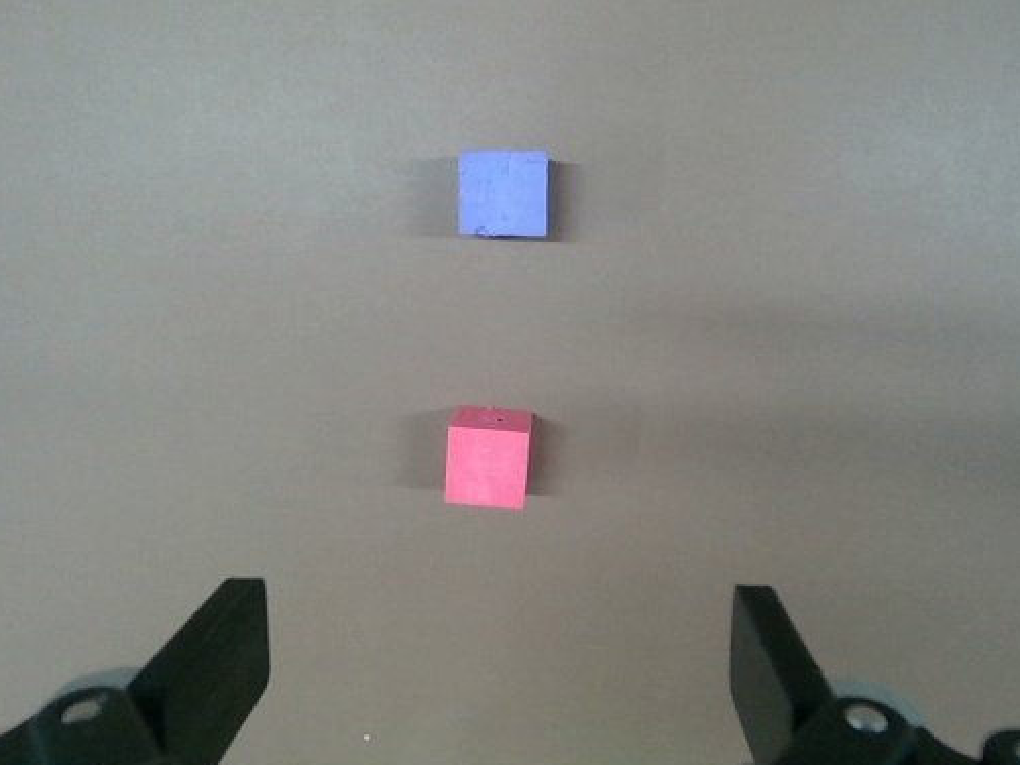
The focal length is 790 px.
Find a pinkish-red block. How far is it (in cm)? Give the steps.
Pixel: (487, 464)
Edges: (483, 505), (492, 408)
Size in pixels = √((492 − 483)² + (505 − 408)²) = 97 px
Real size ≈ 7.5 cm
Distance = focal length × real size / size in pixels = 790 × 7.5 / 97 = 61.1 cm
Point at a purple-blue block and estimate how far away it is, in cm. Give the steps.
Pixel: (499, 182)
Edges: (502, 151), (502, 237)
Size in pixels = 237 − 151 = 86 px
Real size ≈ 5.9 cm
Distance = focal length × real size / size in pixels = 790 × 5.9 / 86 = 54.2 cm
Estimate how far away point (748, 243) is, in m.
0.613
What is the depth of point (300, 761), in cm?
68.5
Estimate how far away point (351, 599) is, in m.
0.660
